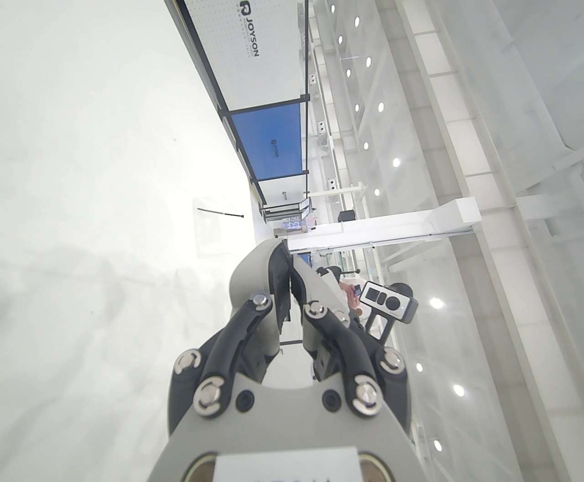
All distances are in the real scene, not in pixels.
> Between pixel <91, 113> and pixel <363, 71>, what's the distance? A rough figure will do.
6083 millimetres
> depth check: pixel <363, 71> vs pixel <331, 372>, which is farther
pixel <363, 71>
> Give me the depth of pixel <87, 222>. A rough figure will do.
142 millimetres
